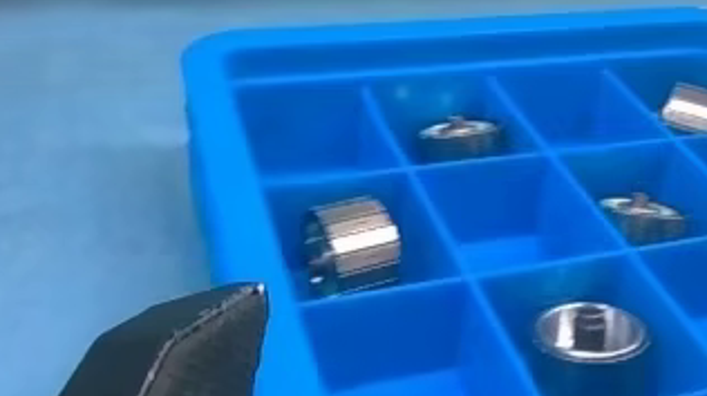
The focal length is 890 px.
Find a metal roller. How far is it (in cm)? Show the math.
Location: (350, 236)
Opposite edges: (306, 252), (398, 237)
Size in the image = √((398 - 306)² + (252 - 237)²) = 93 px
True size ≈ 2.8 cm
Depth = focal length × true size / size in the image = 890 × 2.8 / 93 = 26.8 cm
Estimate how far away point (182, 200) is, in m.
0.315
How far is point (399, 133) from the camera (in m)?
0.326
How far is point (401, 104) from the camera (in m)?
0.325
